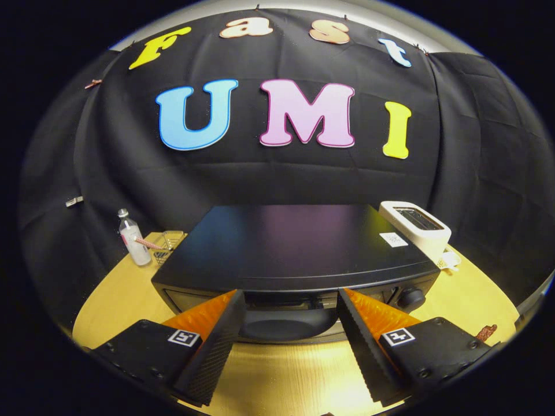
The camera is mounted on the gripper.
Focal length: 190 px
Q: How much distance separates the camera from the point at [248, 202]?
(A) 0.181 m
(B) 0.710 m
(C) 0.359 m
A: (B) 0.710 m
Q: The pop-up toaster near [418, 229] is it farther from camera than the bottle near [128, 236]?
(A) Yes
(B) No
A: (B) No
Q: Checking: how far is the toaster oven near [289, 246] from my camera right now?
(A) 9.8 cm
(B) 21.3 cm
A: (B) 21.3 cm
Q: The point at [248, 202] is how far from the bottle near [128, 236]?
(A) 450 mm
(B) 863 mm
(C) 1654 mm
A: (A) 450 mm
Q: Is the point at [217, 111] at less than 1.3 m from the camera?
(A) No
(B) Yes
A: (B) Yes
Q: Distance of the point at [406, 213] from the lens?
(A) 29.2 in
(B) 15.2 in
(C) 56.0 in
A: (B) 15.2 in
